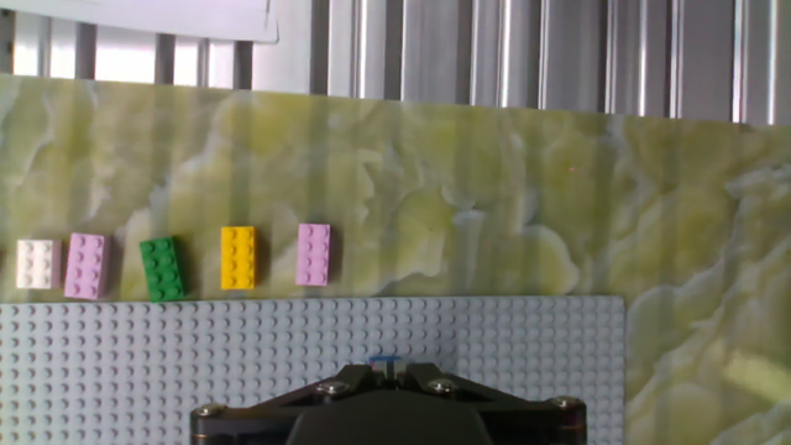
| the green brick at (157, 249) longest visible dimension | 3.1 centimeters |
